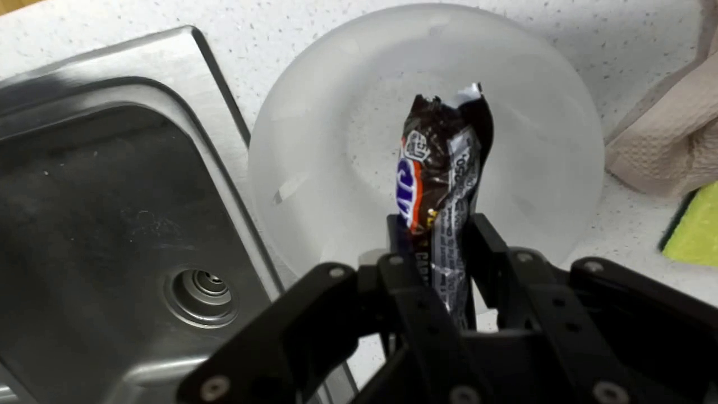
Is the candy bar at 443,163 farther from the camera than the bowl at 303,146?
No
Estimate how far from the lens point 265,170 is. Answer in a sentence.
The depth is 27.3 cm.
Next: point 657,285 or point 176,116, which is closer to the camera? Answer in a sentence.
I'd say point 657,285.
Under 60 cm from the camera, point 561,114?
Yes
